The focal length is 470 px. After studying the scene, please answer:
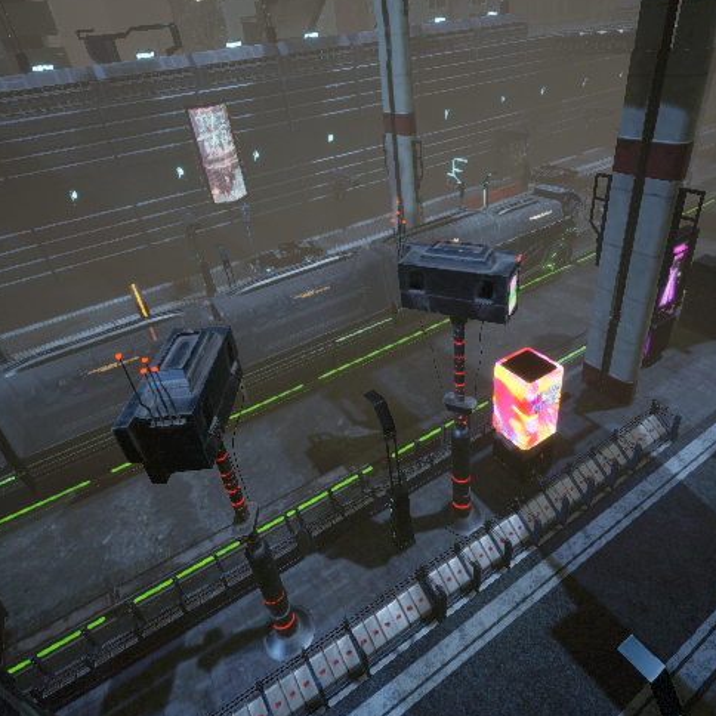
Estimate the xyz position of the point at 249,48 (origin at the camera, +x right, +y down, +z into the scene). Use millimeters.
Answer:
(-7406, -21212, 30943)

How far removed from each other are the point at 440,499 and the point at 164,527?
34.3 ft

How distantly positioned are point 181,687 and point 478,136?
146 feet

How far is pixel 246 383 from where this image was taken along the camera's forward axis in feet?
70.0

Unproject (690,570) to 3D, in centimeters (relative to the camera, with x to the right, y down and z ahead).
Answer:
(948, 599, 1372)

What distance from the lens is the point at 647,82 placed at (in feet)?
43.2

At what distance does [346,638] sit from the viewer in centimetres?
1293

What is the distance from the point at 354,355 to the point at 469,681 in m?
14.6

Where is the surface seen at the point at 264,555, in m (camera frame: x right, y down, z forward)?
(-2.18, 4.56, 11.56)

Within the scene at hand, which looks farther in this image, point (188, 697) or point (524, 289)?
point (524, 289)

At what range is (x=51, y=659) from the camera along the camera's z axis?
50.3 feet

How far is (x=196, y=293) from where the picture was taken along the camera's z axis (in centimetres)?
3274

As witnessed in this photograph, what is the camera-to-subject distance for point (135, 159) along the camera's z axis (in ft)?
98.6

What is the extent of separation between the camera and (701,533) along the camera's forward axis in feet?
47.6

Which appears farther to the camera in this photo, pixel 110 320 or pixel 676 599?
pixel 110 320

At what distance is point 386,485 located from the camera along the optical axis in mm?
16289

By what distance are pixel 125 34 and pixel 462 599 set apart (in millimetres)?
36099

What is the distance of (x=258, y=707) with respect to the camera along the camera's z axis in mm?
12052

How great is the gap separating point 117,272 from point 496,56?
3623cm

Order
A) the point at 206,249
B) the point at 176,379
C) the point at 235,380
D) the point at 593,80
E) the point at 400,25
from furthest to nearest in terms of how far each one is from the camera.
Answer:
the point at 593,80 > the point at 206,249 > the point at 400,25 > the point at 235,380 > the point at 176,379

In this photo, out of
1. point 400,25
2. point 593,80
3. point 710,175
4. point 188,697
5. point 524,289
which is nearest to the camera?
point 188,697

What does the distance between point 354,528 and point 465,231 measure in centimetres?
1834

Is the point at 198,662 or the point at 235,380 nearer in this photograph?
the point at 235,380
